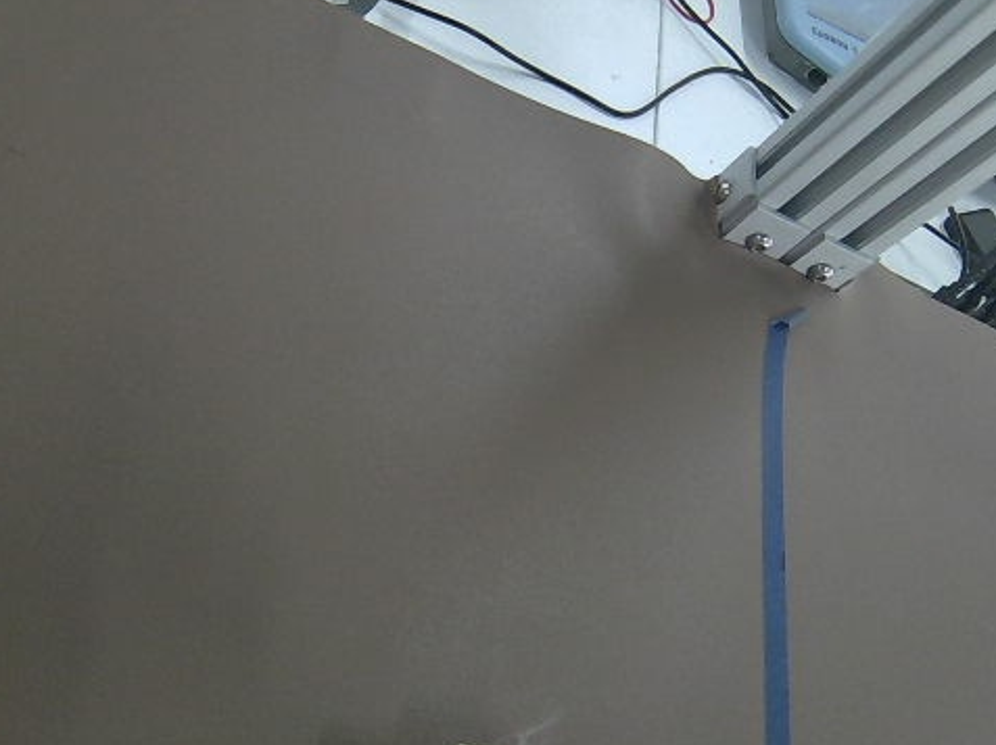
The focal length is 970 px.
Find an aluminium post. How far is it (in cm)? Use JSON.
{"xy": [903, 122], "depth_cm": 33.8}
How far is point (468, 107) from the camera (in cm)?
37.1
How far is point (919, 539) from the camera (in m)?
0.384
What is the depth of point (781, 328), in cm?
39.8
